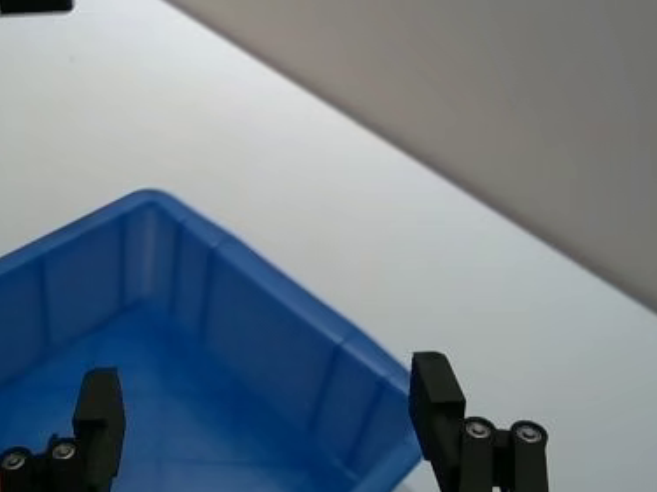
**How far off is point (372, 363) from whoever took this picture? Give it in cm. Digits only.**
29

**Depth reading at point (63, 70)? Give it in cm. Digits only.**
53

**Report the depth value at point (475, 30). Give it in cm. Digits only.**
48

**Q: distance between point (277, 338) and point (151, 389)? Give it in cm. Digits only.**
7

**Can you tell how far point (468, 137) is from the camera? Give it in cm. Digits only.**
52

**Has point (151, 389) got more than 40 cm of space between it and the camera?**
no

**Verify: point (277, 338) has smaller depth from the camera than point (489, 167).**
yes

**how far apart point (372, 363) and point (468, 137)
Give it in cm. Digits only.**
27

